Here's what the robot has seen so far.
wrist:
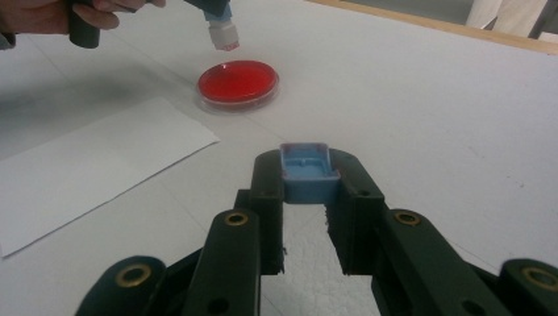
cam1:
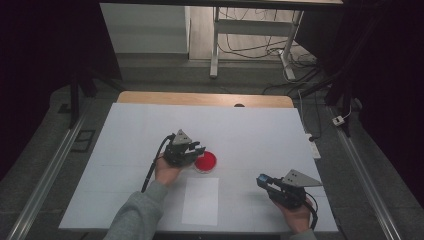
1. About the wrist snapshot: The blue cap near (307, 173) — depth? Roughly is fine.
Roughly 10 cm from the viewpoint.
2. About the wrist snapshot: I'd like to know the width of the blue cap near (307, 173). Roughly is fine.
About 2 cm across.
